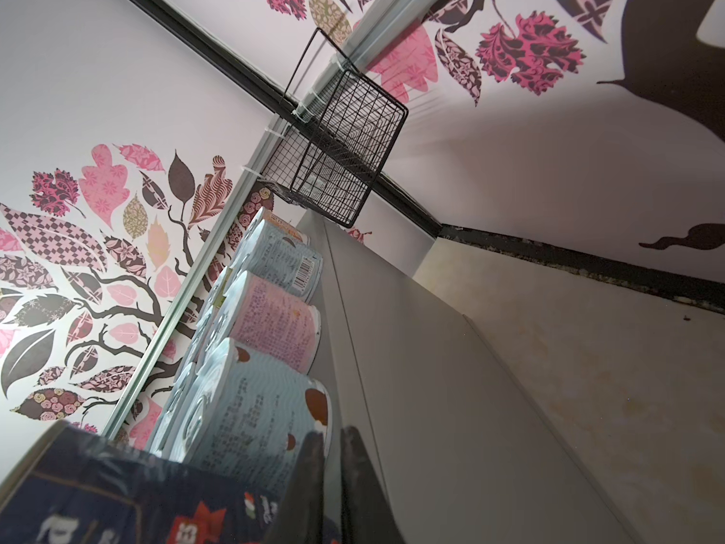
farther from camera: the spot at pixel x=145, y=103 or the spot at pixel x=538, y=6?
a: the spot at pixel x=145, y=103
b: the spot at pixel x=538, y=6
a
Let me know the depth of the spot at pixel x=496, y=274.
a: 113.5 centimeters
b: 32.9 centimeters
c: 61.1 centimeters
c
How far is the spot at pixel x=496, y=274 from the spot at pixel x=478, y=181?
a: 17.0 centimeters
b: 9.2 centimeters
a
